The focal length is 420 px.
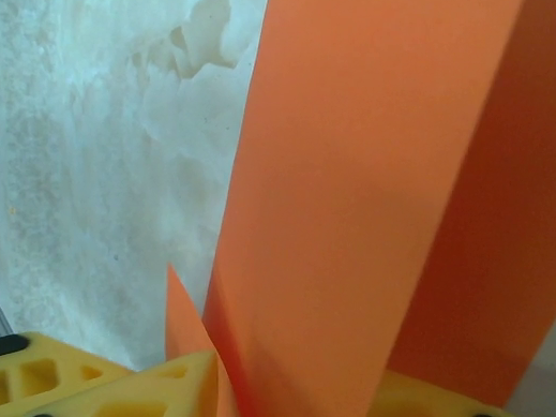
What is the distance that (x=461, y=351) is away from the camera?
0.09m

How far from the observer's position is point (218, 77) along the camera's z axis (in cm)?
14.3

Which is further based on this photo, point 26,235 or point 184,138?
point 26,235

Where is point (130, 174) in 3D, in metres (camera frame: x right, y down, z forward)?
(-0.072, -0.017, 0.201)

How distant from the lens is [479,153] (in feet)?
0.27

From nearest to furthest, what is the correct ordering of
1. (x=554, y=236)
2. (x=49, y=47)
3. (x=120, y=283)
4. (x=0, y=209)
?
1. (x=554, y=236)
2. (x=120, y=283)
3. (x=49, y=47)
4. (x=0, y=209)

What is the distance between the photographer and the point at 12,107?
392 millimetres

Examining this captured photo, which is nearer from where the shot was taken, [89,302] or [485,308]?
[485,308]

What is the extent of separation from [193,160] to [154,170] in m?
0.03

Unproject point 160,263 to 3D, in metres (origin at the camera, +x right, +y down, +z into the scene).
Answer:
(-0.052, 0.024, 0.185)

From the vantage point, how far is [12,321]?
1.544ft

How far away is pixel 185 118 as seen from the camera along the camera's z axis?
0.16m

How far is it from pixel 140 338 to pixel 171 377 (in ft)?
0.46

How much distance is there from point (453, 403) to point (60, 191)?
0.29 m

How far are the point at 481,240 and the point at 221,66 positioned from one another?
9.9 cm

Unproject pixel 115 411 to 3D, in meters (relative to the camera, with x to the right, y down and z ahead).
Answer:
(-0.027, 0.034, 0.069)

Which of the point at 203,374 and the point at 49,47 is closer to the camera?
the point at 203,374

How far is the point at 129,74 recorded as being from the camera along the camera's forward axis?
19.4 cm

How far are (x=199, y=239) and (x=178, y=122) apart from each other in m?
0.05

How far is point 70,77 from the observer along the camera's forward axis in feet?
0.85

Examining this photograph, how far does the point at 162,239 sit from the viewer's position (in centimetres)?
18.1

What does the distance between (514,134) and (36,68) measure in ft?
1.13

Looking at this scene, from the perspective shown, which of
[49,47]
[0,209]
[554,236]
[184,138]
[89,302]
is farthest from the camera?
[0,209]
